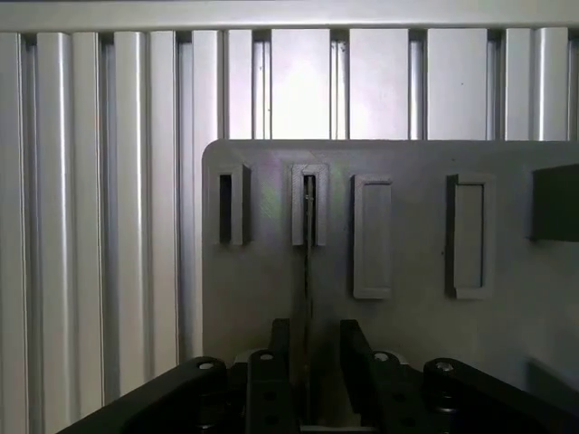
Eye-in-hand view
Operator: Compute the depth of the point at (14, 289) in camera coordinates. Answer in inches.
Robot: 7.2 in.
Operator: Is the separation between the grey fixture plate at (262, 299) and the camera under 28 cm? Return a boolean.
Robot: True
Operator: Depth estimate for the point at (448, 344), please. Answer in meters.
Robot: 0.174 m.
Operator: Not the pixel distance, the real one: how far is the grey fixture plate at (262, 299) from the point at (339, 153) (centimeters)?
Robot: 8.1 cm.
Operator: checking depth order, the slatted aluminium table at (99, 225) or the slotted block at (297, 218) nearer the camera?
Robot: The slotted block.
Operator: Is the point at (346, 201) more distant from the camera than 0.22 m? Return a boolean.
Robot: False
